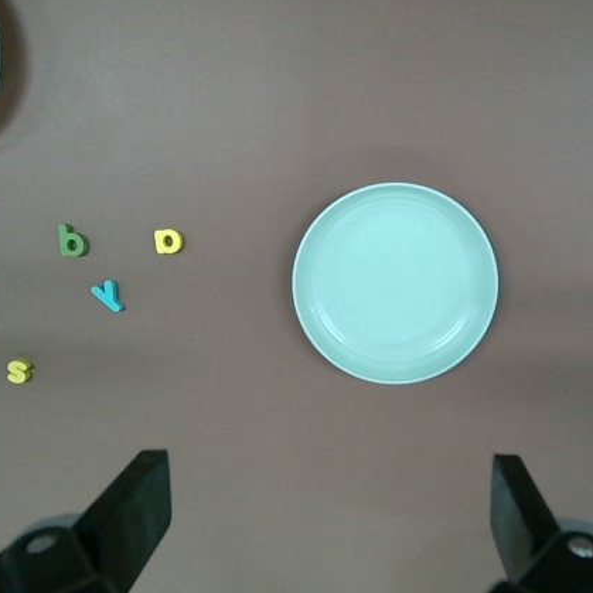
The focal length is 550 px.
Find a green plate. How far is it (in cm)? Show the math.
Location: (395, 282)
Edge pixels: (292, 283), (498, 283)
Size in the image = 498 - 292 = 206 px
Actual size: about 20.0 cm
Distance from the camera = focal length * actual size / size in the image = 550 * 20.0 / 206 = 53.4 cm
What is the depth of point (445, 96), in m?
0.522
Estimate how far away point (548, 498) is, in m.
0.589
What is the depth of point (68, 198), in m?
0.547
